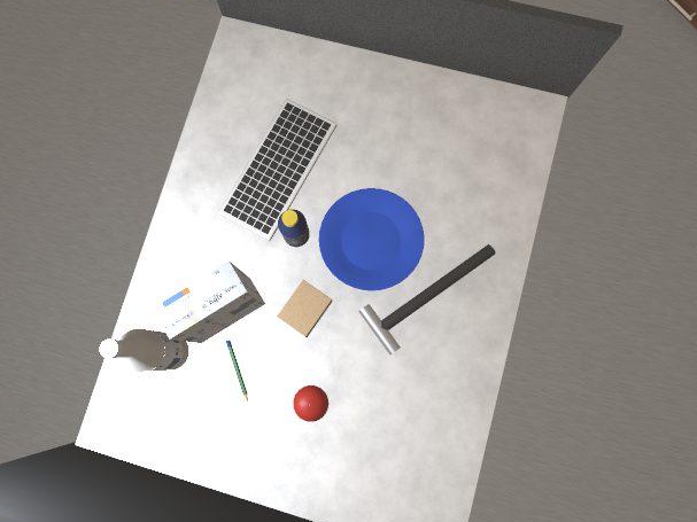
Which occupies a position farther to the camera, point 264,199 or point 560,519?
point 560,519

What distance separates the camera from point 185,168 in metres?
1.192

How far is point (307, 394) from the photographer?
1.043 meters

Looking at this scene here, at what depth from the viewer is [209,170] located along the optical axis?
1.191 metres

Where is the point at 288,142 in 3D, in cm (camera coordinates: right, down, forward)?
(-13.3, -26.0, 118.4)

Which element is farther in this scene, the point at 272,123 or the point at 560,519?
the point at 560,519

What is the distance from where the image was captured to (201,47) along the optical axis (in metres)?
2.188

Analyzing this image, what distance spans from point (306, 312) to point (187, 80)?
1.465 metres

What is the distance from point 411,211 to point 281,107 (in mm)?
373

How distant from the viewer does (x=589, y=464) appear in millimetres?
1895

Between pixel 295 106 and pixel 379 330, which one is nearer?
pixel 379 330

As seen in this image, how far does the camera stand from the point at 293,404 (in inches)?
41.72

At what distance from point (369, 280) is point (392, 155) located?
286 mm

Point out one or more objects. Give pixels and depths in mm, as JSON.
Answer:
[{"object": "box", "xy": [209, 305], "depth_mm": 928}, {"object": "plate", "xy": [371, 239], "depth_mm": 1158}, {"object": "bottle", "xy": [294, 227], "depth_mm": 1047}, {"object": "keyboard", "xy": [277, 169], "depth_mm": 1173}]

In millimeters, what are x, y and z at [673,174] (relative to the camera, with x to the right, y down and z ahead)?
(1211, -322, 2086)

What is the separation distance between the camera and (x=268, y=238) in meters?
1.148

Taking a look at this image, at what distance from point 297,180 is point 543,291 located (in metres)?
1.207

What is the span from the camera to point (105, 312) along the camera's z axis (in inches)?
78.33
